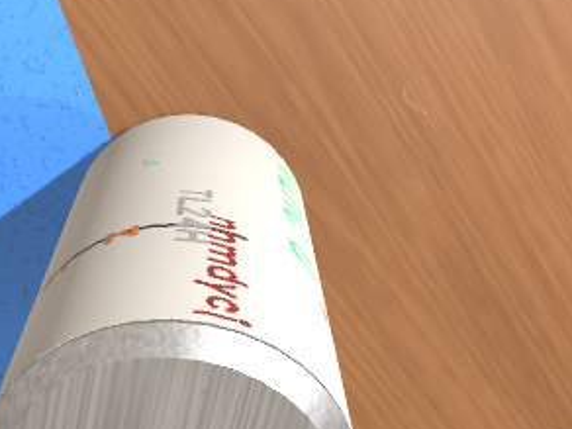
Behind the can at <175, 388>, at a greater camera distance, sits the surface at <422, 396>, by 5.9 in.
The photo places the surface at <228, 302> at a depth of 5.9 in.
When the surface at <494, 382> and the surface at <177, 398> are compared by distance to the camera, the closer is the surface at <177, 398>.
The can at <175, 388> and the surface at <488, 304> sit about 6.3 in from each other.
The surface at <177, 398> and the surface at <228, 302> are 0.7 in apart.
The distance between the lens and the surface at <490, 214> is 10.5 in.
